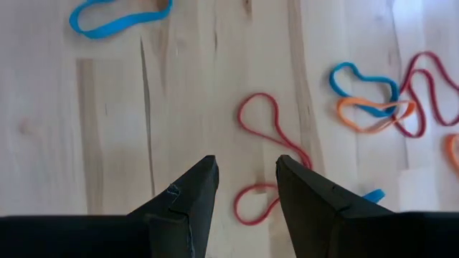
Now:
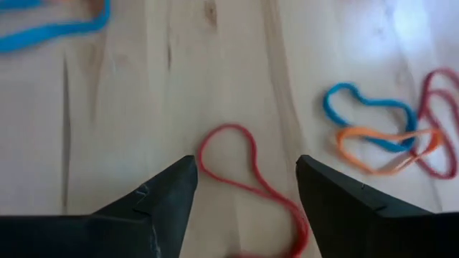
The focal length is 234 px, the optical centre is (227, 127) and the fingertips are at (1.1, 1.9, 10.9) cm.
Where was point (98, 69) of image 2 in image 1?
[165, 49]
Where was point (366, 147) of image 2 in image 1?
[358, 113]
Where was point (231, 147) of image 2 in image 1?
[260, 110]
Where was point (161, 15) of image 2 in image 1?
[209, 6]
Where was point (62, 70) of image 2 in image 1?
[140, 50]
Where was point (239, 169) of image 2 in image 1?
[266, 126]
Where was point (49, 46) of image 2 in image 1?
[129, 31]
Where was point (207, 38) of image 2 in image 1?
[244, 25]
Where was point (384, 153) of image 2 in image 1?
[371, 117]
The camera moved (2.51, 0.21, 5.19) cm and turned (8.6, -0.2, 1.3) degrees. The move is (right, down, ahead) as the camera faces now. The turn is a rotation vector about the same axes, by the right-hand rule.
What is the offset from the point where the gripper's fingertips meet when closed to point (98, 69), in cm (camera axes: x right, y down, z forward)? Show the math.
Same point in image 1: (165, 49)
Lens distortion: small
Corrected for the turn = (165, 49) rotated by (-8.6, 0.2, -1.3) degrees = (167, 88)
Shift in x = 167 - 98 = 69 px
Pixels from centre = 167 - 227 = -60 px
Depth = (focal length * move right - pixels from centre * move ahead) / shift = (234 * 2.51 - (-60) * 5.19) / 69 = (587.34 - (-311.4)) / 69 = 898.74 / 69 = 13.0 cm
Right of the camera = (x - centre x) * depth / focal length = (98 - 227) * 13.0 / 234 = -7.2 cm
Down from the camera = (y - centre y) * depth / focal length = (69 - 127) * 13.0 / 234 = -3.2 cm
From the fingertips = (right, down, depth) - fingertips = (-7.2, -3.2, 13.0) - (1.1, 1.9, 10.9) = (-8.3, -5.1, 2.1) cm
Between the fingers? no
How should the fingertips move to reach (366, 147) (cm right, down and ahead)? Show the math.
Same point in image 1: (358, 113)
Lens distortion: small
Corrected for the turn = (358, 113) rotated by (-8.6, 0.2, -1.3) degrees = (359, 145)
Shift in x = 359 - 366 = -7 px, too small to triangulate
Estimated depth ~ 15.5 cm
Right of the camera = (x - centre x) * depth / focal length = (366 - 227) * 15.5 / 234 = 9.2 cm
Down from the camera = (y - centre y) * depth / focal length = (147 - 127) * 15.5 / 234 = 1.3 cm
From the fingertips = (right, down, depth) - fingertips = (9.2, 1.3, 15.5) - (1.1, 1.9, 10.9) = (8.1, -0.6, 4.6) cm
Between the fingers? no
